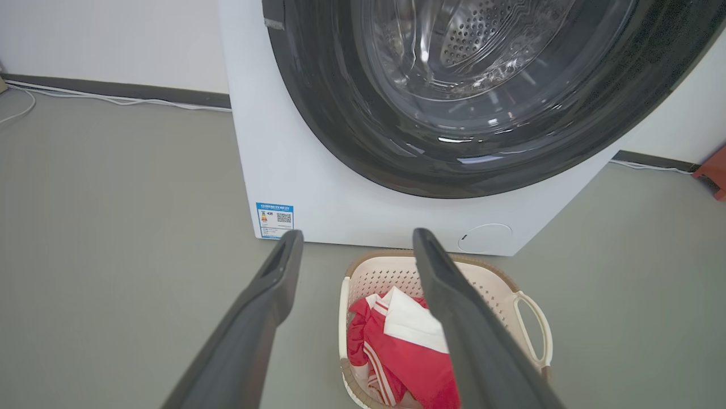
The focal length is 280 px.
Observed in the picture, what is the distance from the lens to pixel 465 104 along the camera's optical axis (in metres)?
0.402

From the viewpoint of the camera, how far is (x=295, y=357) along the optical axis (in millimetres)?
467

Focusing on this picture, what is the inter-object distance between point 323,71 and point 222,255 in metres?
0.442

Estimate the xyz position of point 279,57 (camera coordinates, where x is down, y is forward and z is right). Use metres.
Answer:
(-0.161, 0.318, -0.093)

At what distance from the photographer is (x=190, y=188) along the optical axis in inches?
27.24

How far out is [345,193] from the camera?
51.3 cm

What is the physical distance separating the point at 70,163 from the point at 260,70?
2.408 feet

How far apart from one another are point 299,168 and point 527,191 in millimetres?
418

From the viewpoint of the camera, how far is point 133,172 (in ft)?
2.313

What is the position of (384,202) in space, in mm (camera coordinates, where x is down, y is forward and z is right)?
(10, 532, 46)

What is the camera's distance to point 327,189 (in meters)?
0.506

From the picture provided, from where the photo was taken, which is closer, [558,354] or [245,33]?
[245,33]

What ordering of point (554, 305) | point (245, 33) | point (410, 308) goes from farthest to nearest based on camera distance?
1. point (554, 305)
2. point (410, 308)
3. point (245, 33)

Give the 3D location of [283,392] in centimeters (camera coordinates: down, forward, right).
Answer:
(30.8, 42.9, -12.1)

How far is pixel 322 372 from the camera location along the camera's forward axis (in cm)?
45.3

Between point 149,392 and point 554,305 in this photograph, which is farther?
point 554,305

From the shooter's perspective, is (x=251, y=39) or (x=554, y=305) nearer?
(x=251, y=39)

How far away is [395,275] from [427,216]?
0.145 m

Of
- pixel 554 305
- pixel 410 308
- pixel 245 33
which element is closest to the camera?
pixel 245 33

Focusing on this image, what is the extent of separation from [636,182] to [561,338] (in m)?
0.747

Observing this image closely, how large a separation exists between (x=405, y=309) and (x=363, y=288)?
0.279ft

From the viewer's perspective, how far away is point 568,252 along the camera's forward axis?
69.4 cm

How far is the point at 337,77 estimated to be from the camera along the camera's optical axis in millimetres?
341
